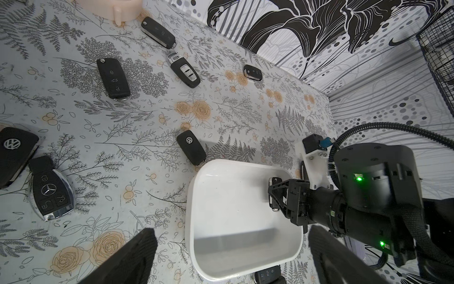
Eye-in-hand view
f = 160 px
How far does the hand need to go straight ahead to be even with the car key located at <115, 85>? ~21.1 cm
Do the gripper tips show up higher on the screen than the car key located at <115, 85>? No
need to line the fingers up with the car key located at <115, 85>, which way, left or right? Left
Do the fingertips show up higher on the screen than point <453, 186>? No
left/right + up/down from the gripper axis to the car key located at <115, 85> 18.6 cm left, then 4.9 cm up
